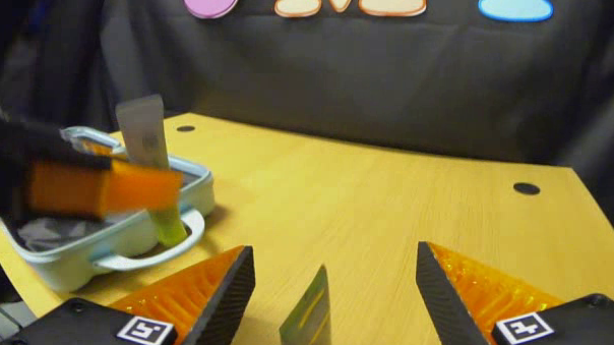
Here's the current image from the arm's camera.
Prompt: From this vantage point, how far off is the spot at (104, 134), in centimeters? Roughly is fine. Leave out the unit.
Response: 60

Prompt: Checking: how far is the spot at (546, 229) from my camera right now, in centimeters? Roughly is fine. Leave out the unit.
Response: 42

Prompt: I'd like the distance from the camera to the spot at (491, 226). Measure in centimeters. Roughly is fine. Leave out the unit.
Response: 45

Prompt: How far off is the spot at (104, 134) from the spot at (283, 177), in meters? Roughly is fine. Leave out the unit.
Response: 0.40

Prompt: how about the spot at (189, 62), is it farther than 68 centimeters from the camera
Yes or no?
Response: yes

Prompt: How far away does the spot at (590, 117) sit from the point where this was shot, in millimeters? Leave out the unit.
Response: 557

